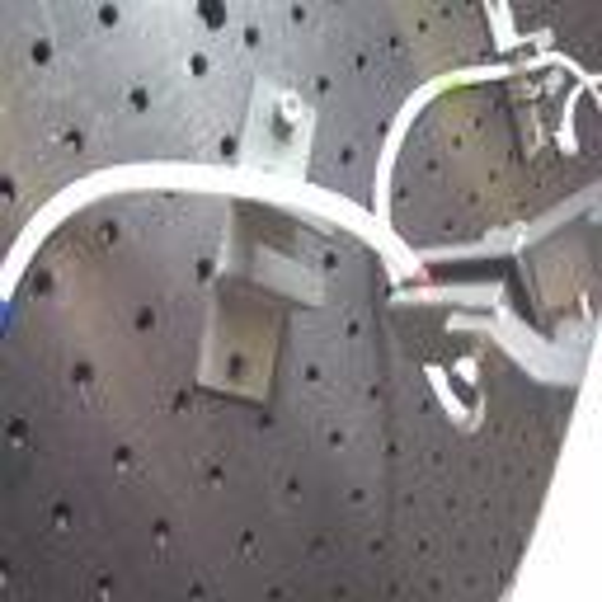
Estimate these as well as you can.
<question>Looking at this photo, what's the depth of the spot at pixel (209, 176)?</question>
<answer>~12.7 cm</answer>
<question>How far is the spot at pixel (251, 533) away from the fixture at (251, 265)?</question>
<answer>~8.1 cm</answer>
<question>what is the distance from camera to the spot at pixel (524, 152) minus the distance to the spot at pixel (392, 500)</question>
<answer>~6.0 cm</answer>
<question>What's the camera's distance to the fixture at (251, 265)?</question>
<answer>~14.5 cm</answer>
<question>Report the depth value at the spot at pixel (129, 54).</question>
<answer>~14.7 cm</answer>
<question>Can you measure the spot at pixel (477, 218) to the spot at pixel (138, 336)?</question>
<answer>~18.4 cm</answer>
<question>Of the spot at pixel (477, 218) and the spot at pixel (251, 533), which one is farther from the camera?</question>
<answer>The spot at pixel (477, 218)</answer>
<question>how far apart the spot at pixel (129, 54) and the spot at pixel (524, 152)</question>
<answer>~23.5 cm</answer>
